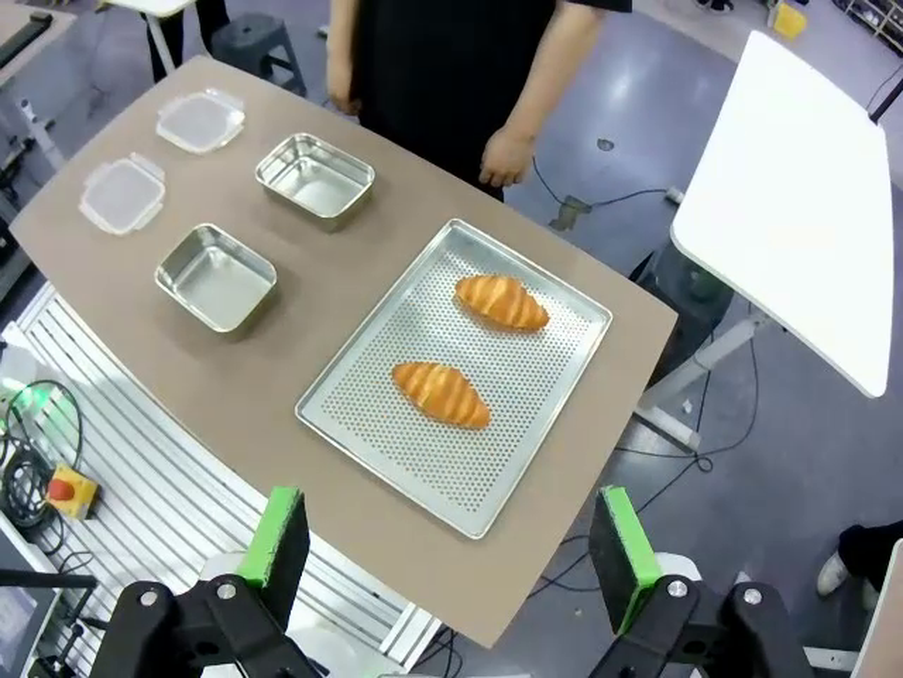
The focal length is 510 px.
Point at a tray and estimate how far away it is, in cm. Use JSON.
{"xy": [408, 452], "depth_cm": 67.6}
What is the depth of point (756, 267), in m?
0.86
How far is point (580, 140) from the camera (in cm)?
217.4
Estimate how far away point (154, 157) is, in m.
0.84
